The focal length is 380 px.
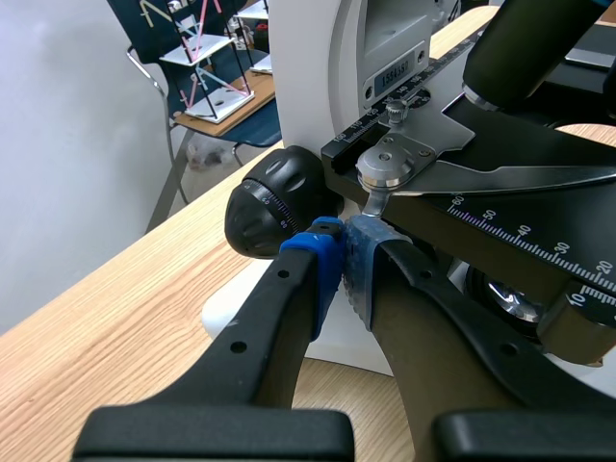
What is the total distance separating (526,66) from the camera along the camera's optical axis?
0.103 m

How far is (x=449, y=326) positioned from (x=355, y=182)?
0.070 meters

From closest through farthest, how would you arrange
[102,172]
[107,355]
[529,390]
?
1. [529,390]
2. [107,355]
3. [102,172]

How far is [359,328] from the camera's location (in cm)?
23.5

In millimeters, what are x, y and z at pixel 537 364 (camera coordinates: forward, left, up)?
(63, -38, -21)

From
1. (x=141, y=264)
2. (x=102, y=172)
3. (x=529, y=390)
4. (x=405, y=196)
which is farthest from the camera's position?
(x=102, y=172)

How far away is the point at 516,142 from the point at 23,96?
1.196m

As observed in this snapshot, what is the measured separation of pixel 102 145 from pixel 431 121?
4.207 feet

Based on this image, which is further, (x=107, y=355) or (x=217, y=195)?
(x=217, y=195)

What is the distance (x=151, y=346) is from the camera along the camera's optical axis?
309 millimetres

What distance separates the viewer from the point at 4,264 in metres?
0.885

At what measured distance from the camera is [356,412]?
25.3cm

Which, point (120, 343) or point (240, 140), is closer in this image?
point (120, 343)

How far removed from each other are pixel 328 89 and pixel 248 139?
0.882 meters

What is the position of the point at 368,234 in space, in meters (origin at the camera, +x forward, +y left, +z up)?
(0.113, -0.017, 0.001)

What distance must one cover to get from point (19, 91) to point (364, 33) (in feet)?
3.727

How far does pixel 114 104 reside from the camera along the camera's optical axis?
48.51 inches

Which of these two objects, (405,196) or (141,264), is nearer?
(405,196)

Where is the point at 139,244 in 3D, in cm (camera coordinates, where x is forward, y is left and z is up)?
(39.0, 17.8, -0.7)

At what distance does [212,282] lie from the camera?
1.124 feet

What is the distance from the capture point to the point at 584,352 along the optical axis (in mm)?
96

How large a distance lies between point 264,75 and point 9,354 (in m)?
1.083

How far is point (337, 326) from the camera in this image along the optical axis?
0.788 feet
